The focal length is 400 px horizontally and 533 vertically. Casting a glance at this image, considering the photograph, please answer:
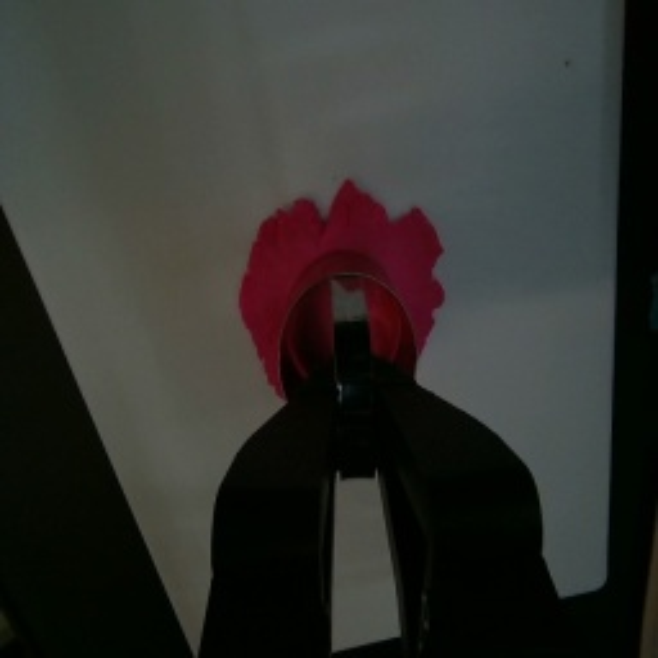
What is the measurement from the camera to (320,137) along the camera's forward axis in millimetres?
173

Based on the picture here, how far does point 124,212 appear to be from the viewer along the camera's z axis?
0.592 ft

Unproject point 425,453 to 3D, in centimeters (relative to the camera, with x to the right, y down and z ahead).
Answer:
(2.0, 1.9, 8.2)

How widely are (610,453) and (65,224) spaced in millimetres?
298

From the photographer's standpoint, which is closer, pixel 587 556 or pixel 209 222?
pixel 209 222

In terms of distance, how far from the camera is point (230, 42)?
0.162 m

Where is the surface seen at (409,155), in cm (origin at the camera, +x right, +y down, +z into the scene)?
(3.6, -5.7, 17.7)

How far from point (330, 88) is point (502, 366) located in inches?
5.26

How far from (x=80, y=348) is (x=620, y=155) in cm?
26.5

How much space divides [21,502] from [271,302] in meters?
0.173

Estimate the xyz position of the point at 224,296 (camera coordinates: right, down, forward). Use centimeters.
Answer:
(-5.0, -1.2, 19.4)

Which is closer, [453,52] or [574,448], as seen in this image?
[453,52]

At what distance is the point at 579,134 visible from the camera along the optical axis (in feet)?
0.577

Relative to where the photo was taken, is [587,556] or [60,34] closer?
[60,34]

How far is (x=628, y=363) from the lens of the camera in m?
0.211

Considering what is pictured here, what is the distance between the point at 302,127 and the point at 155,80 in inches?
2.43

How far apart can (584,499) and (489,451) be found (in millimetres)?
205

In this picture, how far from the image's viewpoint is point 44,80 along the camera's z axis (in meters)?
0.164

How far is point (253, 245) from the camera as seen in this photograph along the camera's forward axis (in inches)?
7.35

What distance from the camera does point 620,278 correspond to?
0.196m

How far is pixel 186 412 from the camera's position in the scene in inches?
8.37
